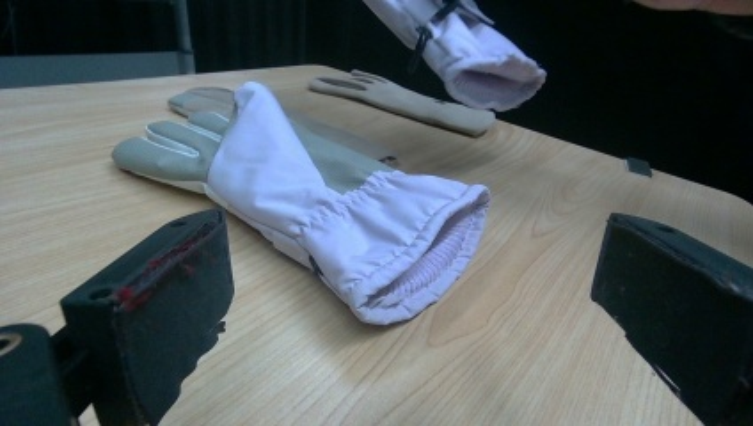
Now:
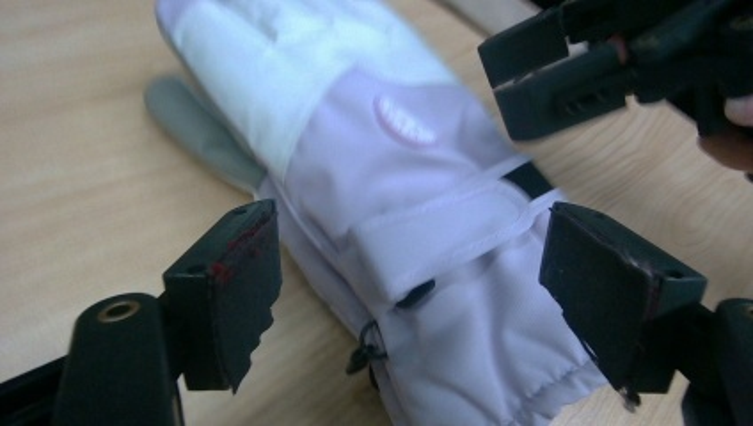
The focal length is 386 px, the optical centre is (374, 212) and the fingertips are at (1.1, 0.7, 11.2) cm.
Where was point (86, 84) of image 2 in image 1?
[58, 158]
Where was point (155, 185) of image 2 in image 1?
[117, 203]
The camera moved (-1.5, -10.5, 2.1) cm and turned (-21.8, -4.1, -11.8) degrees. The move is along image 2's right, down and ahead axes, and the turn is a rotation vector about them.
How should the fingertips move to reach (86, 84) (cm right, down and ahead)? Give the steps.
Match in image 1: (58, 158)
Lens distortion: small
Corrected for the turn = (58, 158) rotated by (21.8, 4.1, 11.8) degrees = (88, -72)
Disparity in y = -72 - 84 = -156 px
Pixels from centre = -72 - 212 = -284 px
Depth = (focal length × move down - pixels from centre × move ahead) / disparity = (386 × (-10.5) - (-284) × 2.1) / (-156) = (-4053 - (-596.4)) / (-156) = -3456.6 / (-156) = 22.2 cm
Right of the camera ≈ -16.8 cm
Down from the camera ≈ -7.4 cm
Offset = (right, down, depth) - fingertips = (-16.8, -7.4, 22.2) - (1.1, 0.7, 11.2) = (-17.9, -8.1, 11.0) cm
Is that point where the fingertips would close? no
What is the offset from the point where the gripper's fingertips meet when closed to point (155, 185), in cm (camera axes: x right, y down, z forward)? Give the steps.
Match in image 1: (117, 203)
Lens distortion: small
Corrected for the turn = (117, 203) rotated by (21.8, 4.1, 11.8) degrees = (153, -4)
Disparity in y = -4 - 185 = -189 px
Pixels from centre = -4 - 212 = -216 px
Depth = (focal length × move down - pixels from centre × move ahead) / disparity = (386 × (-10.5) - (-216) × 2.1) / (-189) = (-4053 - (-453.6)) / (-189) = -3599.4 / (-189) = 19.0 cm
Right of the camera = (x - centre x) × depth / focal length = (155 - 374) × 19.0 / 386 = -10.8 cm
Down from the camera = (y - centre y) × depth / focal length = (185 - 212) × 19.0 / 386 = -1.3 cm
Offset = (right, down, depth) - fingertips = (-10.8, -1.3, 19.0) - (1.1, 0.7, 11.2) = (-11.9, -2.0, 7.8) cm
Is that point where the fingertips would close? no
